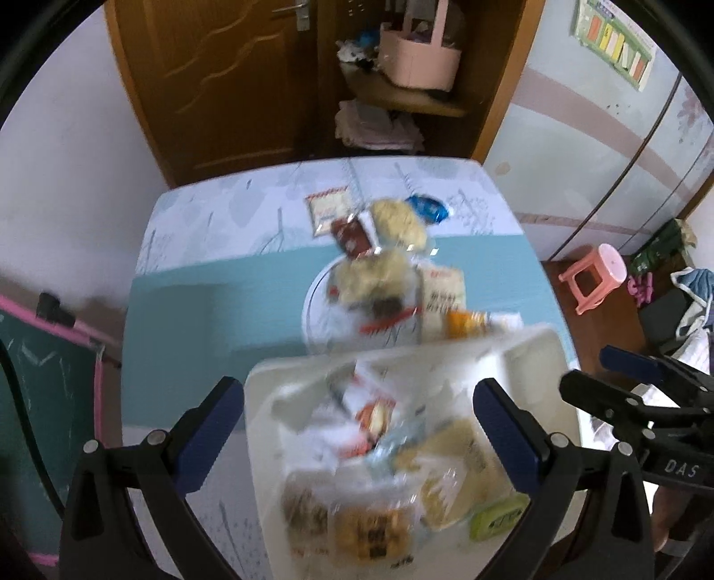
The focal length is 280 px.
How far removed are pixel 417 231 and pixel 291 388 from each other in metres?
0.256

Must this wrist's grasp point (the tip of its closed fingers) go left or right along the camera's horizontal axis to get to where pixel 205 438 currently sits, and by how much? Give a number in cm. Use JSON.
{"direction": "left", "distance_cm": 4.8}

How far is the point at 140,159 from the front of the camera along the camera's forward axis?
2.783 ft

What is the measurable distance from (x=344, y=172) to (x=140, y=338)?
16.65 inches

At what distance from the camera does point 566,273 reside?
1.160m

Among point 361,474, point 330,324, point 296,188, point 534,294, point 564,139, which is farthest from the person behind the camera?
point 564,139

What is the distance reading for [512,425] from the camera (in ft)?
0.241

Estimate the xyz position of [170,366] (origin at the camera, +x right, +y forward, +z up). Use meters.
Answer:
(-0.237, 0.286, -0.082)

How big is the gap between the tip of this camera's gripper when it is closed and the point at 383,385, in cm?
13.3

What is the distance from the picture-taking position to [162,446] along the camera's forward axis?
5.7 cm

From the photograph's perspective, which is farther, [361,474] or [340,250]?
[340,250]

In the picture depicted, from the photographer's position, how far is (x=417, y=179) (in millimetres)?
447

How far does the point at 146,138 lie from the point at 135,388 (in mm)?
1277

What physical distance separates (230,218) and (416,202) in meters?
0.293

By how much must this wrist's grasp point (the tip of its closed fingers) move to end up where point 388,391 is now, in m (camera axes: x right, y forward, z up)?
(0.036, 0.155, -0.061)

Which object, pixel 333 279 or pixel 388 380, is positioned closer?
pixel 388 380

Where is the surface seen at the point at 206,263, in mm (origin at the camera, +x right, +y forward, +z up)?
(-215, 351, 56)

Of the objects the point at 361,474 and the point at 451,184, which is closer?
the point at 361,474

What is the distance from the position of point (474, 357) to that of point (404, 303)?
10.8cm

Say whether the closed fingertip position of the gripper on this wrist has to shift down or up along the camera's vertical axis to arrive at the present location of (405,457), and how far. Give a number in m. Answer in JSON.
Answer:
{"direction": "down", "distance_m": 0.118}

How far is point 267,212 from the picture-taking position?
0.394 metres

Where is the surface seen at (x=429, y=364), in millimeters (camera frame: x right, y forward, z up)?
(80, 284, -67)

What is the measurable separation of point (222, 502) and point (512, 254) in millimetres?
533

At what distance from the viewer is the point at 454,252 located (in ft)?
1.248

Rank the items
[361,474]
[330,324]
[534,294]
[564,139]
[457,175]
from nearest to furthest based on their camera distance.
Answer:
[361,474], [330,324], [534,294], [457,175], [564,139]

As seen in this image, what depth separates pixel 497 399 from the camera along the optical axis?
0.088 metres

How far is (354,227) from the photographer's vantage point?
362 millimetres
